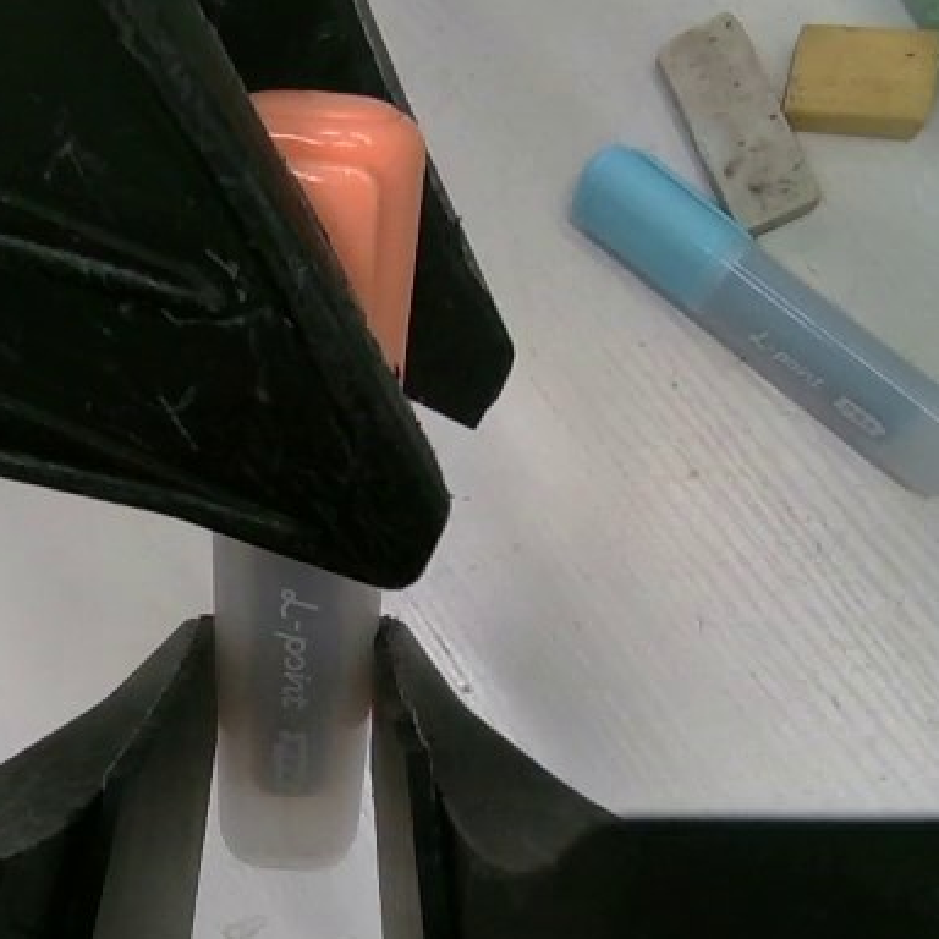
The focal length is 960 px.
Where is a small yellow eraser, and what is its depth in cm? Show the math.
Position in the image: (861, 81)
Endpoints: (859, 135), (867, 28)
Apparent size = √((867 - 859)² + (135 - 28)²) = 107 px
Actual size ≈ 2.4 cm
Distance = focal length · actual size / apparent size = 960 · 2.4 / 107 = 21.5 cm
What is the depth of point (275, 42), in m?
0.136
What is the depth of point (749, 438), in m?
0.245
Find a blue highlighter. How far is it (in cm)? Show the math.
Position in the image: (634, 206)
Endpoints: (749, 363), (809, 288)
Apparent size = √((809 - 749)² + (363 - 288)²) = 96 px
Actual size ≈ 2.2 cm
Distance = focal length · actual size / apparent size = 960 · 2.2 / 96 = 22.0 cm
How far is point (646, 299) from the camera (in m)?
0.253
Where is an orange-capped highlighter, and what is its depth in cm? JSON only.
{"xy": [297, 627], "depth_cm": 13.3}
